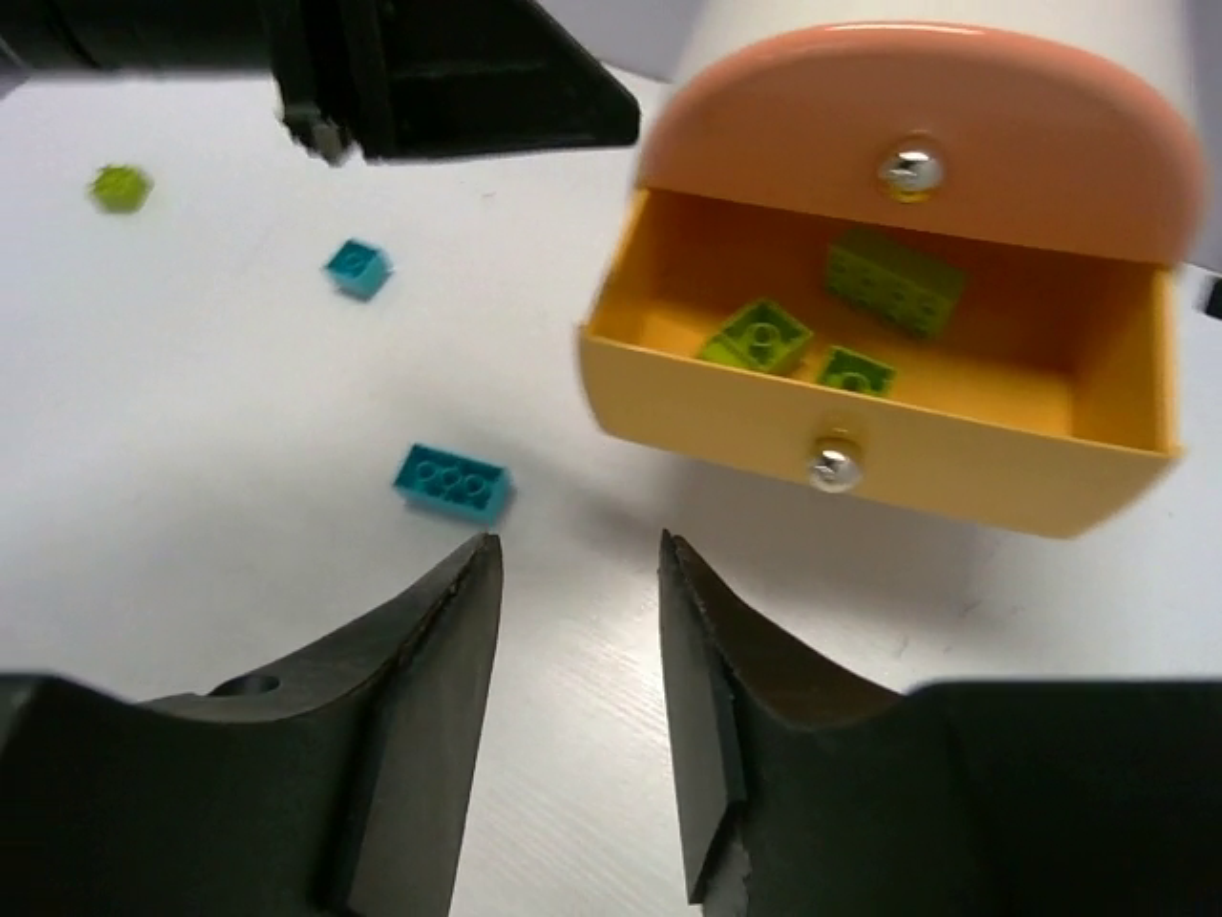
If you could just squeeze the cyan lego near (x=443, y=482) through an opening, would the shiny metal knob near (x=909, y=172) make it through that same opening? -> yes
If the left arm grips the cyan lego near (x=443, y=482) across its width and the right arm grips the round knob near (x=837, y=472) the same way, which arm's gripper is open narrower, left arm or right arm? -> right arm
From the camera's angle, does the shiny metal knob near (x=909, y=172) head right if it's pushed at the cyan lego near (x=443, y=482)? -> no
If you packed items into a bag while scanning the picture left to right, would the cyan lego near (x=443, y=482) go in after the shiny metal knob near (x=909, y=172)? -> no
